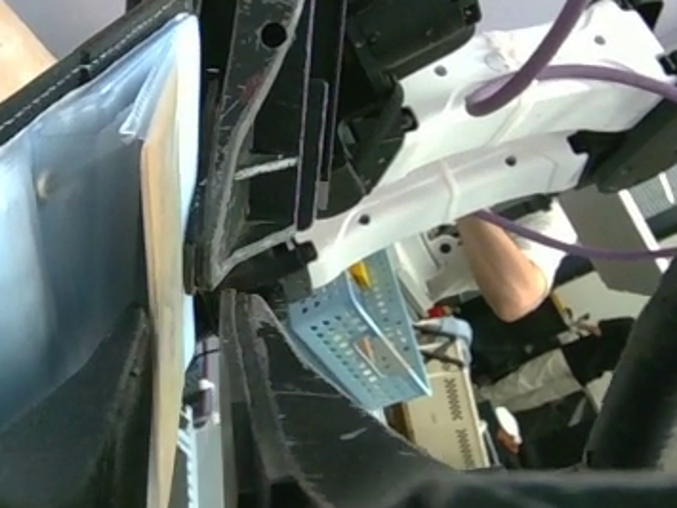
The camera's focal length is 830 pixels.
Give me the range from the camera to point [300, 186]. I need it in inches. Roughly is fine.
11 in
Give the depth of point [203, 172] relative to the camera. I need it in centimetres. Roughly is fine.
21 cm
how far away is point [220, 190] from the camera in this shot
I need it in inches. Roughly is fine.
8 in
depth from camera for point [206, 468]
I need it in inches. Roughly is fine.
24 in
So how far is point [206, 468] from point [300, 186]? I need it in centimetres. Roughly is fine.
40 cm
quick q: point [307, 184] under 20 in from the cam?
Yes
